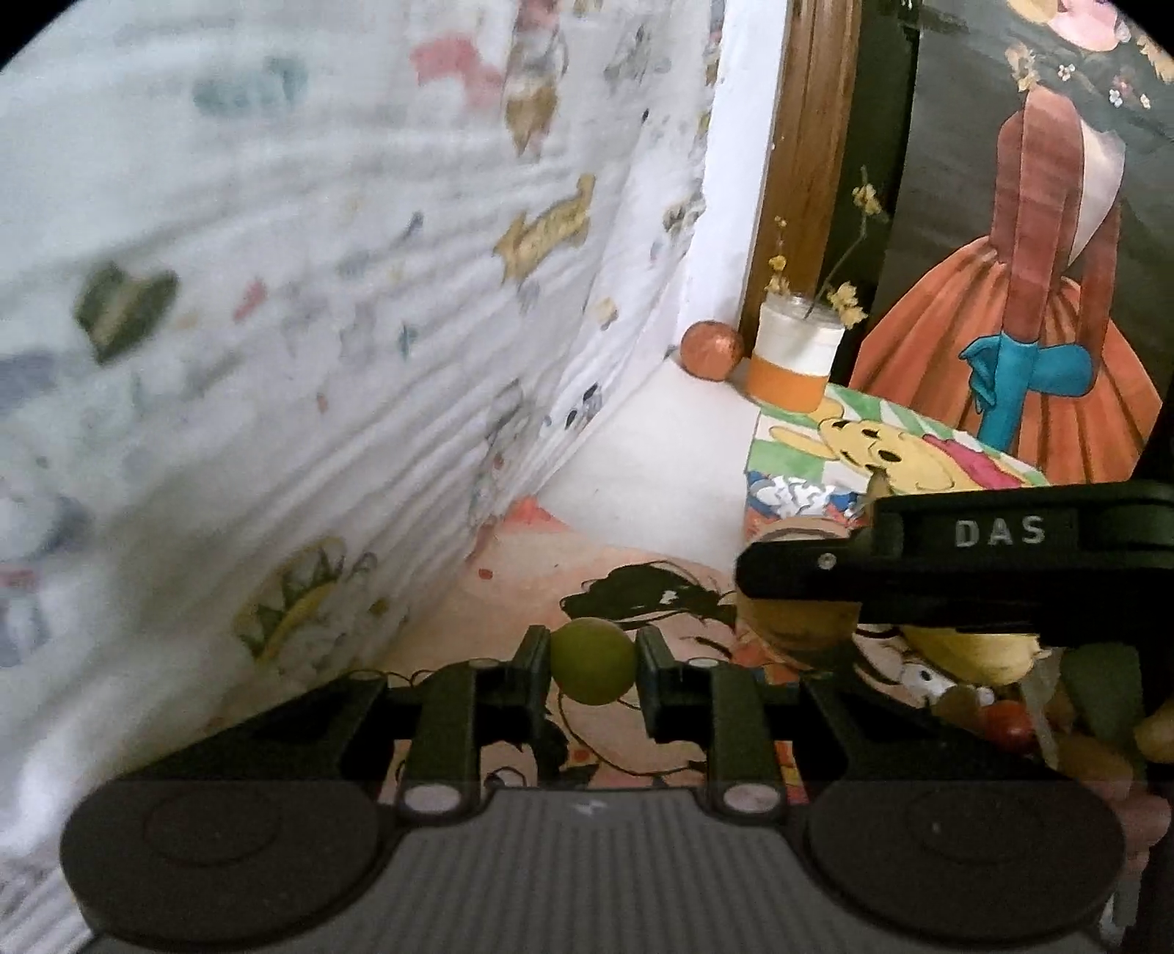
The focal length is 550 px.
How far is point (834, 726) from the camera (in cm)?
7.4
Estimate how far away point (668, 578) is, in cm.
27.3
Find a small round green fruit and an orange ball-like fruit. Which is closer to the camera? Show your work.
Small round green fruit: at (593, 663), depth ~ 13.3 cm
Orange ball-like fruit: at (710, 351), depth ~ 51.1 cm
Depths: 13.3 < 51.1
Closer to the camera: small round green fruit
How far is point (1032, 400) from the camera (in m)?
0.635
